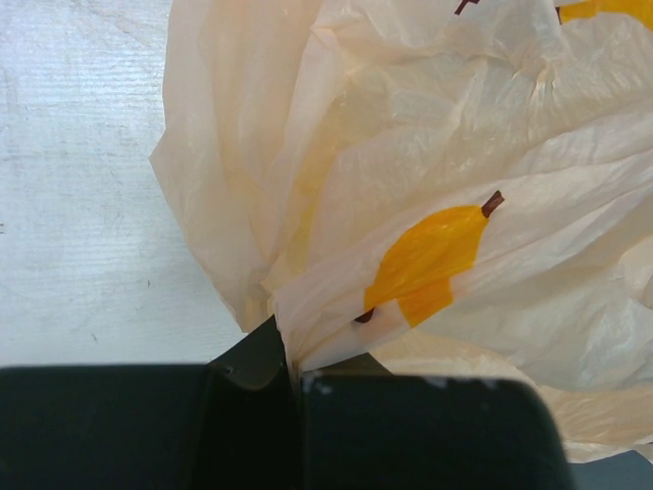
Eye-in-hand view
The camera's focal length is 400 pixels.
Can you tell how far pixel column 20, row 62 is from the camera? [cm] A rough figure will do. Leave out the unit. 20
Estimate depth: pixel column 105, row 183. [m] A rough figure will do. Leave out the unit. 0.22
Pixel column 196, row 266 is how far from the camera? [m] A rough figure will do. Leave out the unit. 0.25
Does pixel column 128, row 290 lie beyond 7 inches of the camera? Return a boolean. true
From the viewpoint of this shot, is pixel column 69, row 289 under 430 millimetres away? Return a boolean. true
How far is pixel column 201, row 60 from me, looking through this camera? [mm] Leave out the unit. 217
